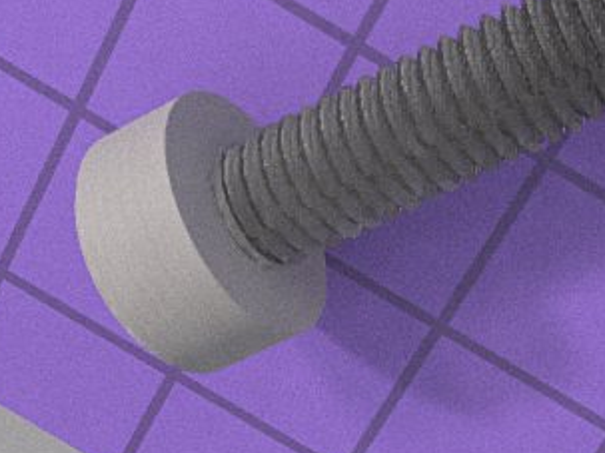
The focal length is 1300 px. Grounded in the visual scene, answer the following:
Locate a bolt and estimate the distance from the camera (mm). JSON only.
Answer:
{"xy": [376, 148], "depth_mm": 172}

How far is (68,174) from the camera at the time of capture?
0.715ft

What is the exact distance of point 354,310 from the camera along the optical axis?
21.2 centimetres

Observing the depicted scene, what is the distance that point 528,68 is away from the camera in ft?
0.530

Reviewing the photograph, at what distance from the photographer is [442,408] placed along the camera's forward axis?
0.702 ft

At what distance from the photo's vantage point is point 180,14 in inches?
7.96

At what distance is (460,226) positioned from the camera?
0.201 meters

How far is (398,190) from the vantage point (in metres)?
0.174

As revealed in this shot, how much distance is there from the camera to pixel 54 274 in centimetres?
22.6
